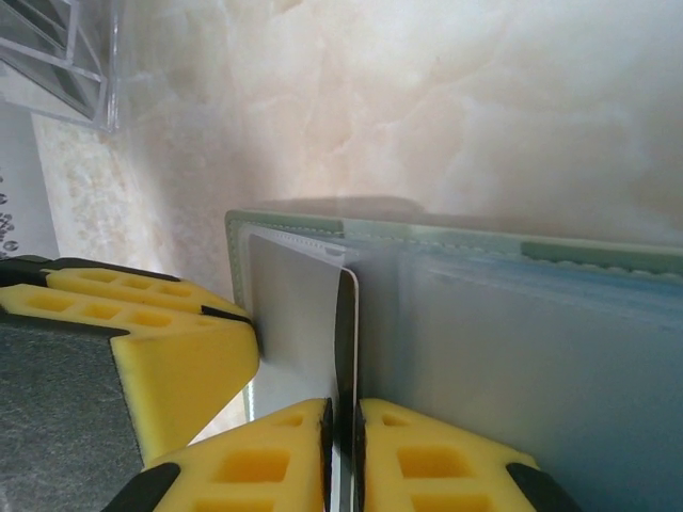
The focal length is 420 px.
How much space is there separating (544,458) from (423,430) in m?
0.021

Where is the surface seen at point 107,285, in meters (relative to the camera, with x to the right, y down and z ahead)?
(-0.070, 0.007, 0.125)

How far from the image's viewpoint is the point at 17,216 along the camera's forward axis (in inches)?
20.16

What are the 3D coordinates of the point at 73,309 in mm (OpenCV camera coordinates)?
(-67, 12, 103)

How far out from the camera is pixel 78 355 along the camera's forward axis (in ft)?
0.293

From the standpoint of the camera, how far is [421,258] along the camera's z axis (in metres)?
0.083

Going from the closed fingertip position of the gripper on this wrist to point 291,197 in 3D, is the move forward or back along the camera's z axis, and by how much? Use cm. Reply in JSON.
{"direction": "forward", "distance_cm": 2.1}

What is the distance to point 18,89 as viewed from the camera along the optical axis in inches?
7.52

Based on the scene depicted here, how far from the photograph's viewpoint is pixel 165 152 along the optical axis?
0.177 meters

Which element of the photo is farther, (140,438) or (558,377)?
(140,438)

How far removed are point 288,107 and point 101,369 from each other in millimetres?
76

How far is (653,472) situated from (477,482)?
25mm

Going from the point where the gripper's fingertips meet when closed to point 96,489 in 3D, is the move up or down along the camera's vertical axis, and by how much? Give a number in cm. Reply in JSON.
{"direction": "down", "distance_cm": 1.7}

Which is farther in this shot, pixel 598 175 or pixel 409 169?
pixel 409 169

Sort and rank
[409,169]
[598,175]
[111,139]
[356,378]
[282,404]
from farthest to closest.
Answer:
[111,139], [282,404], [356,378], [409,169], [598,175]

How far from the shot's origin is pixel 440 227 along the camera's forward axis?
80 mm

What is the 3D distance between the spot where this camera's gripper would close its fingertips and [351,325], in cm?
2.1

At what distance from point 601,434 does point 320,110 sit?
84 millimetres

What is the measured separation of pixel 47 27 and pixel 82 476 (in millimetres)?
185

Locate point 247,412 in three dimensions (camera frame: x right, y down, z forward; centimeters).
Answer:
(-3.8, 6.0, 16.6)

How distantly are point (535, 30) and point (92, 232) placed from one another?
0.349 meters

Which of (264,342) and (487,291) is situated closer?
(487,291)

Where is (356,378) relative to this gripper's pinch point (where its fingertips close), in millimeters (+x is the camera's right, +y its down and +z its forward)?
(3, -7, 9)

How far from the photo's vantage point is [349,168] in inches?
3.74

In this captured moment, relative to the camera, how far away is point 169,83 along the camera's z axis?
0.160 metres

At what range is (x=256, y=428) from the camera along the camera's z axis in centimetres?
7.5

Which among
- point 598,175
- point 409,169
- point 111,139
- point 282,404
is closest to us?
point 598,175
